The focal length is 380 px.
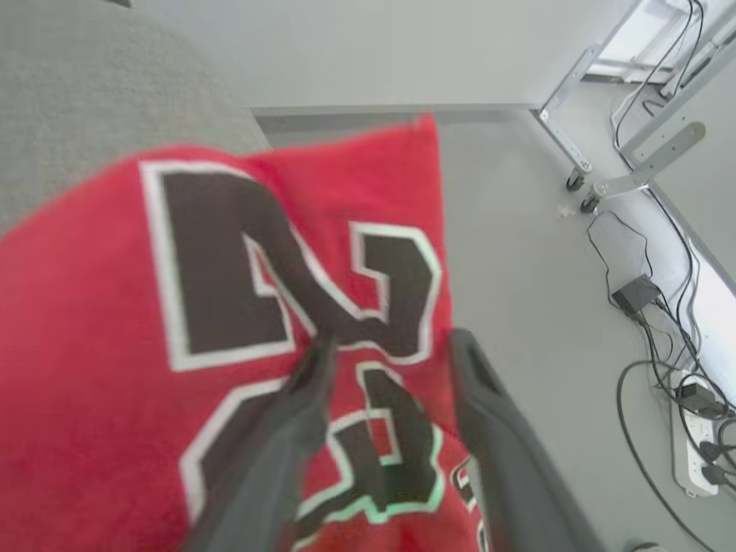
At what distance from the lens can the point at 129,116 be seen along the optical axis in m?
0.23

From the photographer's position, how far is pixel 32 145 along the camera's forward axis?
19.3 centimetres

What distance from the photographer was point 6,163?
0.18 m

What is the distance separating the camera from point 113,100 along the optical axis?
233 mm

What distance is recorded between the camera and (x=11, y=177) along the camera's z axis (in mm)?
180

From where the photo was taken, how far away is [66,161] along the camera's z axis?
195mm

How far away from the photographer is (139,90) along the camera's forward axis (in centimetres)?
24.2

